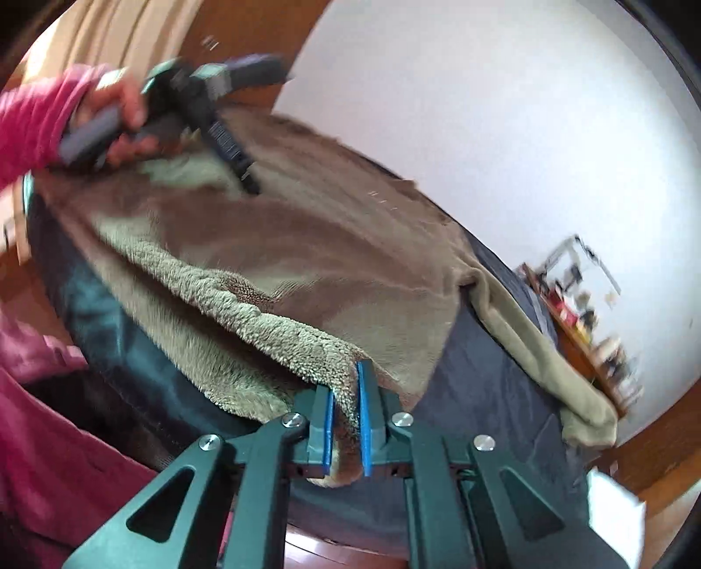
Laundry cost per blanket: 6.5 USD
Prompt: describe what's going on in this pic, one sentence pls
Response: A gripper is pinching a fold of a brownish-green fuzzy blanket on a dark-covered bed, while someone in pink sleeves holds another gripper-like device at the upper left, with a cluttered shelf by a pale wall.

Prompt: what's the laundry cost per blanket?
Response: It's 6.5 USD per blanket.

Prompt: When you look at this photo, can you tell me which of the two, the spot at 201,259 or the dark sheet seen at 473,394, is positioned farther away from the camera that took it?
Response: dark sheet seen at 473,394

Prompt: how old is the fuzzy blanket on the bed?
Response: Can't tell its age from the photo.

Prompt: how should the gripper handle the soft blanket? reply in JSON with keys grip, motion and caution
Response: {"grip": "pinch a fold of the fabric firmly between the jaws", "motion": "lift slightly, then pull slowly and smoothly", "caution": "avoid snagging the sheet underneath"}

